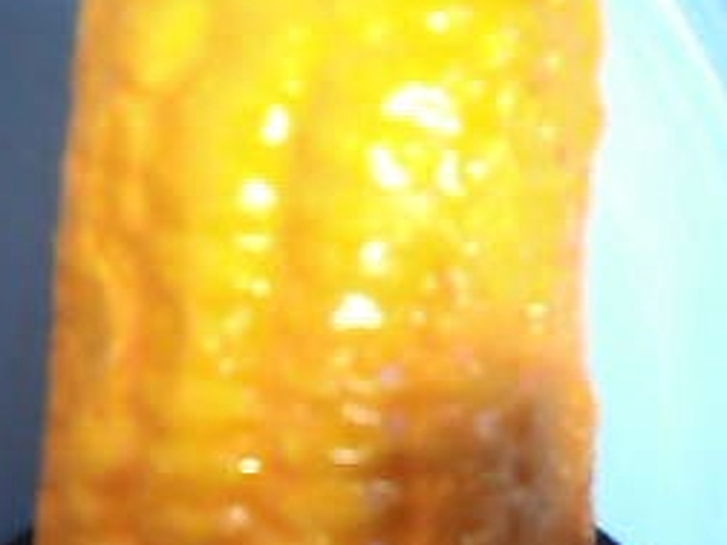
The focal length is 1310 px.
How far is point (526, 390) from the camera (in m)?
0.112
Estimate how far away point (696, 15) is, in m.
0.184
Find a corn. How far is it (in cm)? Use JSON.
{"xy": [324, 416], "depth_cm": 10.4}
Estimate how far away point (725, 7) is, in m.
0.184
